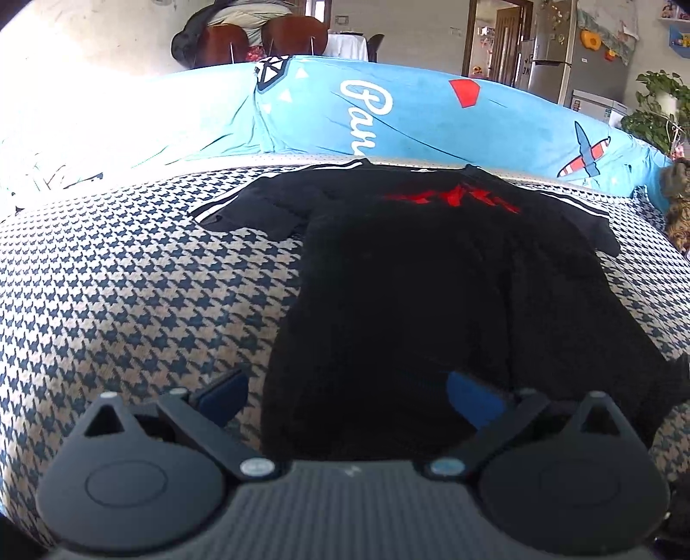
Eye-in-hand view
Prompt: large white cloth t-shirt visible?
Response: No

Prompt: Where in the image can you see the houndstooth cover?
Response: (130, 293)

